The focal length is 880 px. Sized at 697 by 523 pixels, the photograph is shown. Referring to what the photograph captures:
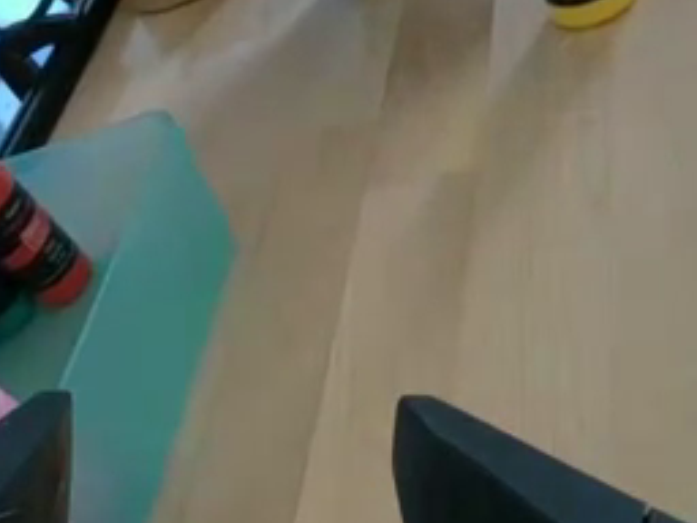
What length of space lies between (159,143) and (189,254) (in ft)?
0.152

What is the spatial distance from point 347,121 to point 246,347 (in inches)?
4.96

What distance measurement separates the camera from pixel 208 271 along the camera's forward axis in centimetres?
36.5

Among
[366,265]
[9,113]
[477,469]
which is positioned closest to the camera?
[477,469]

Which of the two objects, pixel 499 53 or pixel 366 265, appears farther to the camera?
pixel 499 53

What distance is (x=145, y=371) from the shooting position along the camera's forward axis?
0.316 meters

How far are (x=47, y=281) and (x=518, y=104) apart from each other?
0.736 feet

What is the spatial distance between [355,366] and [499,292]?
0.055 meters

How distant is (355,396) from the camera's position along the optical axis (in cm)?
31.1

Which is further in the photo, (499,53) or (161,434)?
(499,53)

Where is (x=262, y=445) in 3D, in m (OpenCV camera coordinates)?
(-0.031, 0.065, 0.313)

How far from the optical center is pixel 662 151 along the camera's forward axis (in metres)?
0.327

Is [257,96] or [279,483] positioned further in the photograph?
[257,96]

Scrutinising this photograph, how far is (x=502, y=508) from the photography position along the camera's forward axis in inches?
3.31

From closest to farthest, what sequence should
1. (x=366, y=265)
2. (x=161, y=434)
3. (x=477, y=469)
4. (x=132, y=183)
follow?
1. (x=477, y=469)
2. (x=161, y=434)
3. (x=366, y=265)
4. (x=132, y=183)

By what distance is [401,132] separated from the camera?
396 mm

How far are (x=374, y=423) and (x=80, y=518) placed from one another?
102mm

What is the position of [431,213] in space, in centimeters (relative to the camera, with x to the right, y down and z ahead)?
(2.9, -1.8, 35.4)

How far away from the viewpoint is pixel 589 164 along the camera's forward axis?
1.107 feet

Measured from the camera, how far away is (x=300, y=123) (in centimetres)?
43.3

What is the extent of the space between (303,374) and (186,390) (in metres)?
0.049

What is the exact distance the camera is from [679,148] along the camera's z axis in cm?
32.5

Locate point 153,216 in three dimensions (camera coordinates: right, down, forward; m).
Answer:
(-0.075, -0.017, 0.331)
